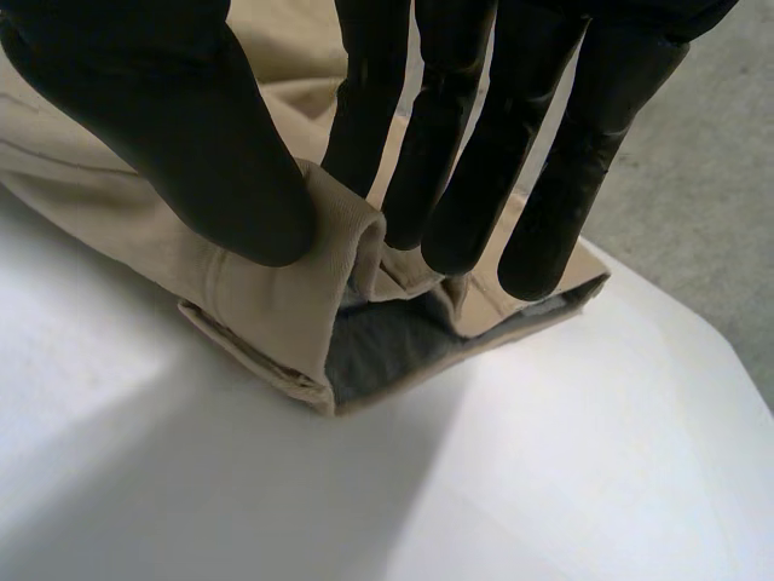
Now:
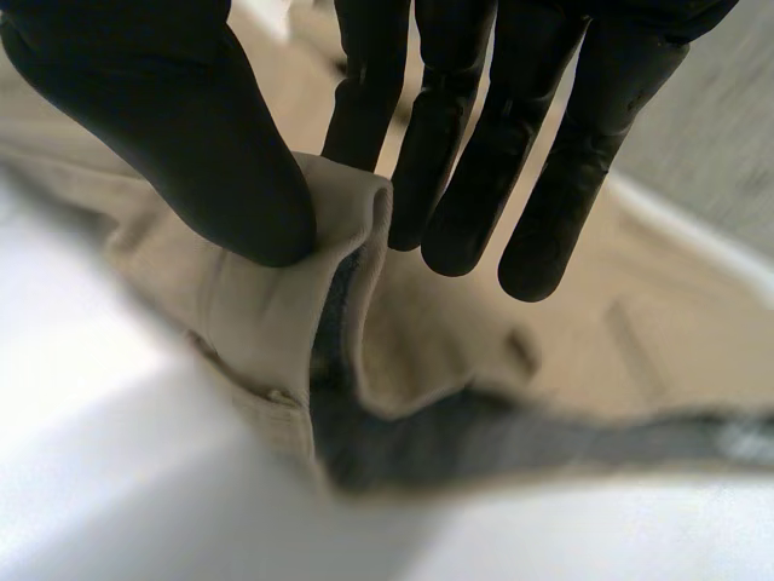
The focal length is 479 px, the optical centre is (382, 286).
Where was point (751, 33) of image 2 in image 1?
out of view
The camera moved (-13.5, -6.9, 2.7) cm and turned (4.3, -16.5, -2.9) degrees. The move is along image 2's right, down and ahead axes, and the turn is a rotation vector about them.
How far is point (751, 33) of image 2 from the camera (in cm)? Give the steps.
Same point in image 1: out of view, so can't triangulate
Estimated depth ≈ 53.8 cm
